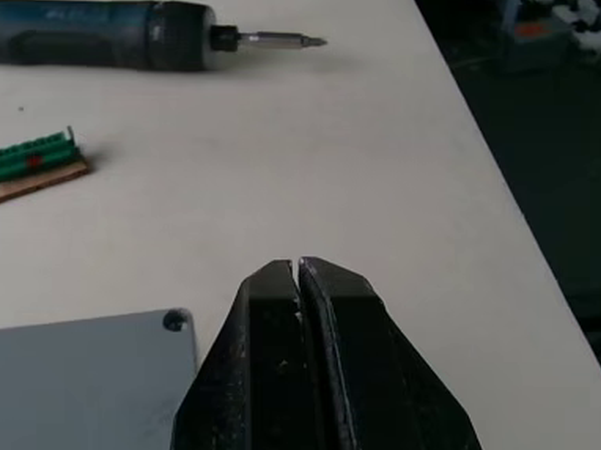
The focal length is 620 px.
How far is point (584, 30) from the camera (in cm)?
146.4
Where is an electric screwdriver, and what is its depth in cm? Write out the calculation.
Location: (162, 35)
Edges: (128, 67), (131, 2)
Size in pixels = √((131 - 128)² + (67 - 2)²) = 65 px
Physical size ≈ 3.6 cm
Depth = focal length · physical size / size in pixels = 620 · 3.6 / 65 = 34.3 cm
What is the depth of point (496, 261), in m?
0.26
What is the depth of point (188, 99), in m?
0.35
